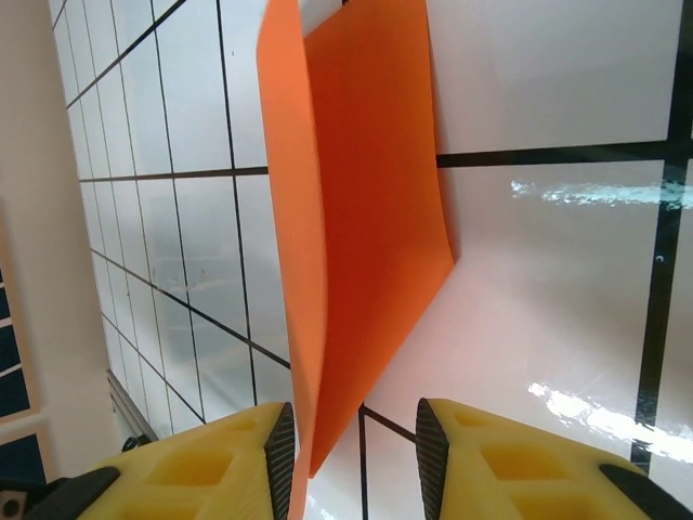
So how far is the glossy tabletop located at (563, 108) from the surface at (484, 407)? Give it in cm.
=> The distance is about 8.7 centimetres.
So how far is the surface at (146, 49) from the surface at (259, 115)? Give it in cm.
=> The distance is about 17.1 centimetres.
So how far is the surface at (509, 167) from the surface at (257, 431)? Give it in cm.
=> The distance is about 8.8 centimetres.
